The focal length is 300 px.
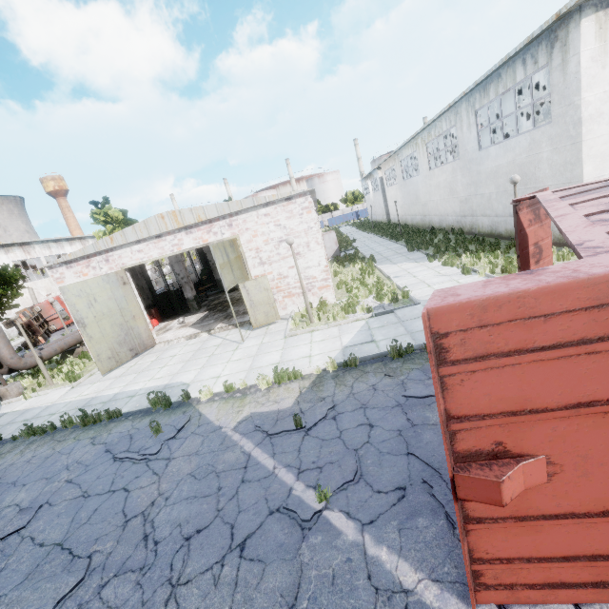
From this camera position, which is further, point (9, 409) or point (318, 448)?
point (9, 409)

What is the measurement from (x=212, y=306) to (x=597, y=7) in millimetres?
20964

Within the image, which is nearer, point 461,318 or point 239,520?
point 461,318

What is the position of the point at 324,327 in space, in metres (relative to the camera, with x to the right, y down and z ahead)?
(0.71, 0.85, 11.12)

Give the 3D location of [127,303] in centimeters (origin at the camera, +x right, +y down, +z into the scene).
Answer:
(-809, -7, 1395)

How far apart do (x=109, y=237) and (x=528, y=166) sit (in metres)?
18.8

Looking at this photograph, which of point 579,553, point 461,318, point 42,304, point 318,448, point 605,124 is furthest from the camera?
point 42,304

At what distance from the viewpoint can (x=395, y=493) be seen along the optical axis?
432 cm

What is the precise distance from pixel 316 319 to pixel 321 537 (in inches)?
335

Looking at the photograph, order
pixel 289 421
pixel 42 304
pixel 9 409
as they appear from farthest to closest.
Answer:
pixel 42 304
pixel 9 409
pixel 289 421

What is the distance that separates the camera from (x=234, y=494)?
5062mm

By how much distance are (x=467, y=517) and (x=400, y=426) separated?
2.89 metres

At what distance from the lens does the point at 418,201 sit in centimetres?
2934

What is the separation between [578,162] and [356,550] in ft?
47.3

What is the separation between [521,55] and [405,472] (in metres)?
16.6

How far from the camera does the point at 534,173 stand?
13359mm

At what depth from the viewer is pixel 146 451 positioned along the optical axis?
6844 mm

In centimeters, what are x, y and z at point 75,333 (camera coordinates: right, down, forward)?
(-1291, 164, 1717)

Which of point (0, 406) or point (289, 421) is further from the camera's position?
point (0, 406)

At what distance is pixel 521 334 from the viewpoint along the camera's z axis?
212cm

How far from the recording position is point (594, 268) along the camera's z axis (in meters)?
2.01

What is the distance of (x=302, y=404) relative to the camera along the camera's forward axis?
6988 millimetres

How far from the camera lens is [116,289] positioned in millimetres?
13555
